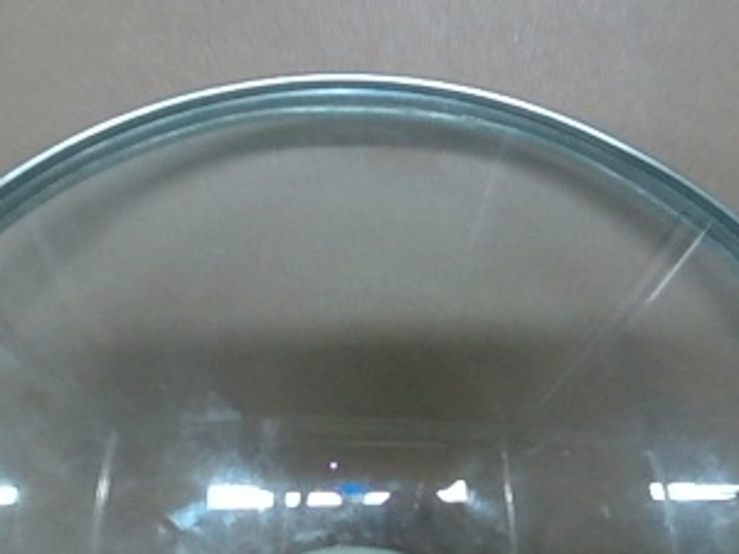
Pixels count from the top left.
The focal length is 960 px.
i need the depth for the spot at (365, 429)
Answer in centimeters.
About 22.7 centimeters
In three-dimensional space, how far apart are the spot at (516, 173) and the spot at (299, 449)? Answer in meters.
About 0.082 meters
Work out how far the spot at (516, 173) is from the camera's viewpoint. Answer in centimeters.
About 21.7 centimeters
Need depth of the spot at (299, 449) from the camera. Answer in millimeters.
About 227 millimeters
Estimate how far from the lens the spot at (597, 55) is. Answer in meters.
About 0.215 meters
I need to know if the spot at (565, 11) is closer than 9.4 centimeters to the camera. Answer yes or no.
No
